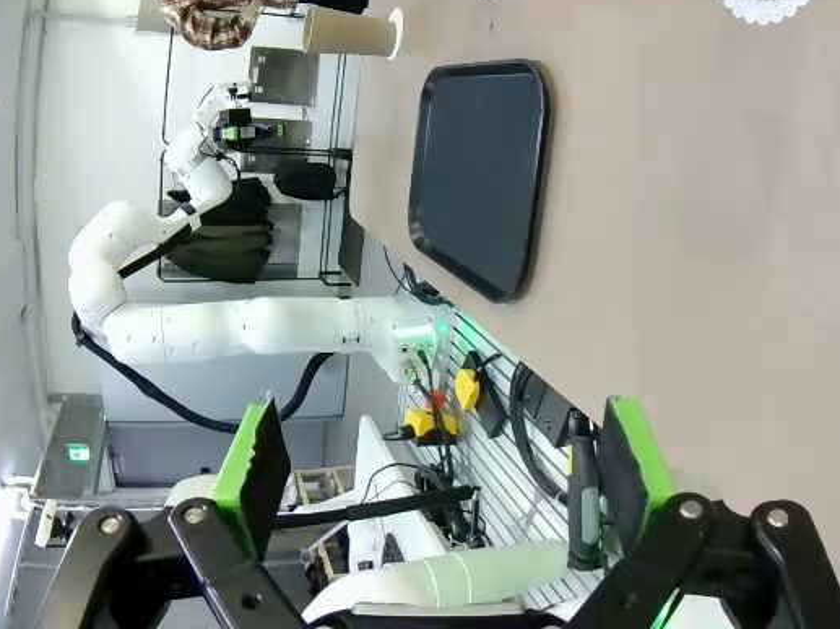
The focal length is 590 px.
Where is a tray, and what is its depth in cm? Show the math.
Pixel: (480, 153)
Opposite edges: (465, 281), (490, 62)
Size in pixels = sqrt((490 - 465)**2 + (281 - 62)**2) = 220 px
True size ~ 26.3 cm
Depth = focal length * true size / size in pixels = 590 * 26.3 / 220 = 70.5 cm
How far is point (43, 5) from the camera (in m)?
3.447
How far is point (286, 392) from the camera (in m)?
4.403
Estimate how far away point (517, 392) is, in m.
0.855
